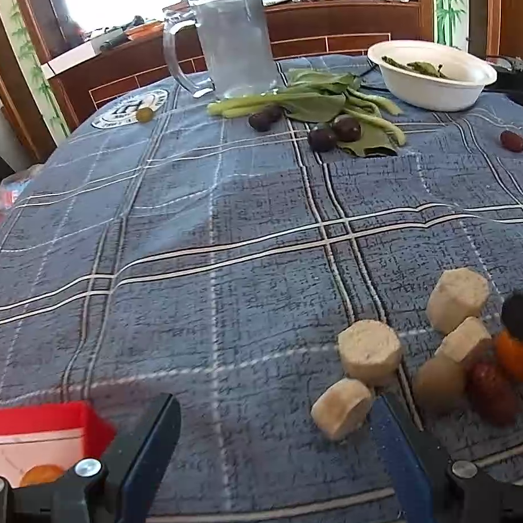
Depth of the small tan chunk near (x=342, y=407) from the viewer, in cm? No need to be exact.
It's 12 centimeters away.

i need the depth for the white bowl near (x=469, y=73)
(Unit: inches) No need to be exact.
Estimated at 12 inches.

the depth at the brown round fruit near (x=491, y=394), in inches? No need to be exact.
Somewhere near 5 inches.

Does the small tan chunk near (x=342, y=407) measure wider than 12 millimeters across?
Yes.

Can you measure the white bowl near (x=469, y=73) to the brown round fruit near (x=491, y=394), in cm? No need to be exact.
I get 39 centimeters.

